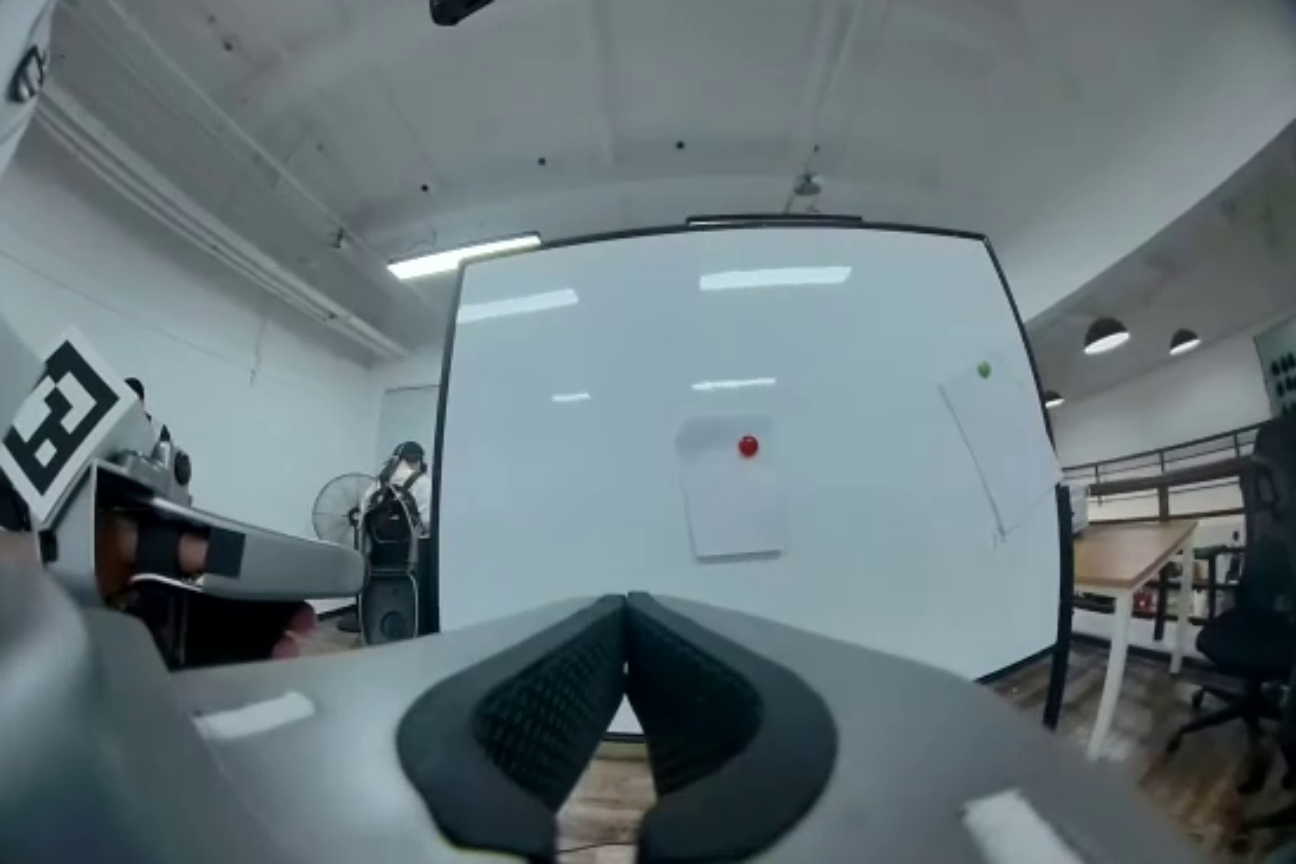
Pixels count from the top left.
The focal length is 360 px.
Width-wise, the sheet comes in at 14.4 centimetres.
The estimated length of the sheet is 20.9 centimetres.
